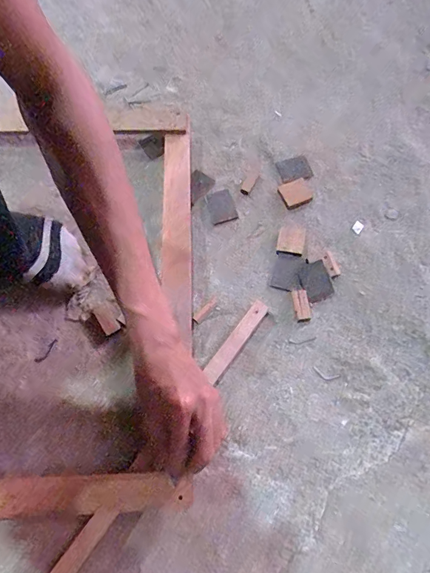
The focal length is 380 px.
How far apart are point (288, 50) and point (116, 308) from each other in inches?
20.66

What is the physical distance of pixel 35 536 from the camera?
0.37 meters

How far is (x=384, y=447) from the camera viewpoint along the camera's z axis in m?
0.41

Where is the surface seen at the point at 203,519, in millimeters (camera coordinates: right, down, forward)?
(-12, 243, 390)

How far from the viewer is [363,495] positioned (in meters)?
0.39

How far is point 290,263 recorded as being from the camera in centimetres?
50.1

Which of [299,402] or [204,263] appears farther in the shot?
[204,263]

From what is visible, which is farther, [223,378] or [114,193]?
[223,378]

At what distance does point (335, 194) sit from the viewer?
0.54 meters

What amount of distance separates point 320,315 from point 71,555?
368 millimetres

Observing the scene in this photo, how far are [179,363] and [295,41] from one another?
606mm

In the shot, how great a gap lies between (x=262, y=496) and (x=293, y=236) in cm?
31.7

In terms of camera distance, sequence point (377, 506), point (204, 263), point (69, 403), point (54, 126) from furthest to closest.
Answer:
point (204, 263)
point (69, 403)
point (377, 506)
point (54, 126)

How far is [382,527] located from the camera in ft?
1.25

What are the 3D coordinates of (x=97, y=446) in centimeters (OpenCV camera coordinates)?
(-12.5, 17.2, 40.8)

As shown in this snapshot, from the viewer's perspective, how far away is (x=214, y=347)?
46.6 cm

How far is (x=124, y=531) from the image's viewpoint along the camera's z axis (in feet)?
1.25

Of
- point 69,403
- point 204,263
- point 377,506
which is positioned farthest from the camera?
point 204,263

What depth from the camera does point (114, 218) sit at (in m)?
0.37

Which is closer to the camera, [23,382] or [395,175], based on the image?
[23,382]

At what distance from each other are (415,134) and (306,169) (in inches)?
7.41

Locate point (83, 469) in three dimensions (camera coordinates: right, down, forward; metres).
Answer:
(-0.135, 0.189, 0.393)

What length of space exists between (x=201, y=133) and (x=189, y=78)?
0.10 m
